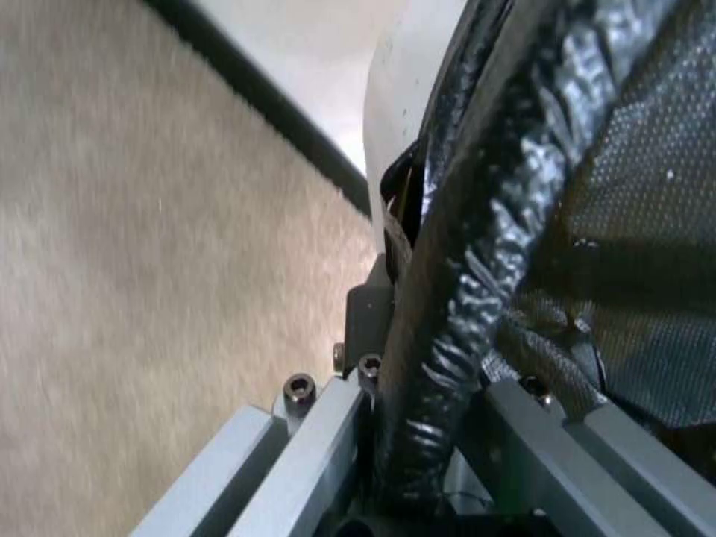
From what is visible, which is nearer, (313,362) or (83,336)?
(83,336)

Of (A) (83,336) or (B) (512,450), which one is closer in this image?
(B) (512,450)

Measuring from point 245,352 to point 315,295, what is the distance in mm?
121

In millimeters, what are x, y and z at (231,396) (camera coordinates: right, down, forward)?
(-151, 112, 438)

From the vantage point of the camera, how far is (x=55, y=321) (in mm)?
337

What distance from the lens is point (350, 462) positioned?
8.5 centimetres

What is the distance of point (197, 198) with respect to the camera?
43.7cm

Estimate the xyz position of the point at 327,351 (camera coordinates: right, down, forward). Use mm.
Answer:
(-44, 87, 531)

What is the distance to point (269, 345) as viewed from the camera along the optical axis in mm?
477

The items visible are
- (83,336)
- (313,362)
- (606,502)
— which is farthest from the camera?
(313,362)

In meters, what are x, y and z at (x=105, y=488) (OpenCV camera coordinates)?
(-0.244, 0.158, 0.350)

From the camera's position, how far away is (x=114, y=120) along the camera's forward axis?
0.390 metres

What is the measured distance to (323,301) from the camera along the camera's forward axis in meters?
0.539

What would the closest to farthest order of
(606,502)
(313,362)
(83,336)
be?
1. (606,502)
2. (83,336)
3. (313,362)

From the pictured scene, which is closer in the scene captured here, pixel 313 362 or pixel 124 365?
pixel 124 365

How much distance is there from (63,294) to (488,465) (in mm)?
404

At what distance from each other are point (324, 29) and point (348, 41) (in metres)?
0.029

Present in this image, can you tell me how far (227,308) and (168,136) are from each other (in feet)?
0.547

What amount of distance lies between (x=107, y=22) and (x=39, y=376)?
286mm

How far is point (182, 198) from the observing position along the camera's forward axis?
0.426 metres

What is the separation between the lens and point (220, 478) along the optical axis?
0.073 meters

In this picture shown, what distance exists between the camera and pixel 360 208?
606 millimetres

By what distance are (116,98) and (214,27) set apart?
0.420ft
